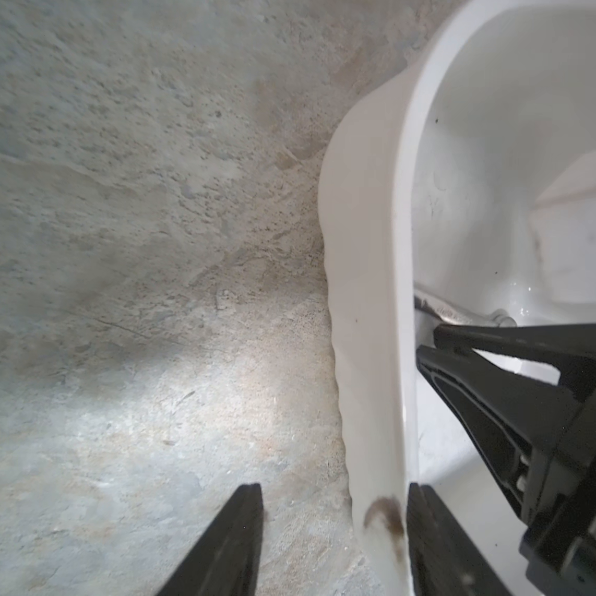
> gripper pushed 13 cm where it points... still short of the white rounded plastic storage box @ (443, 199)?
A) Yes
B) No
B)
> What planar move lines the claw up with the white rounded plastic storage box, no forward motion?
A) left 5 cm and up 5 cm
B) left 5 cm and down 5 cm
C) right 5 cm and down 5 cm
D) right 5 cm and up 5 cm
D)
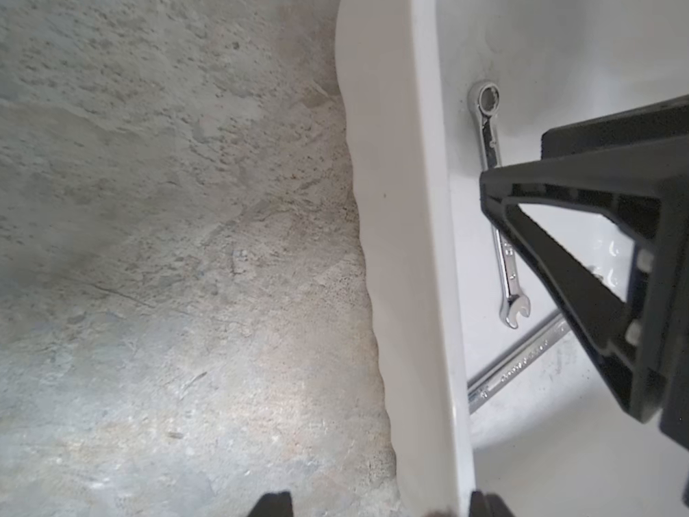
> gripper pushed 5 cm where it points... still short of the small silver wrench?
A) No
B) Yes
B)
> What planar move lines the claw up with the small silver wrench, no forward motion?
A) right 3 cm and down 6 cm
B) left 3 cm and down 6 cm
C) left 3 cm and up 6 cm
D) right 3 cm and up 6 cm
D)
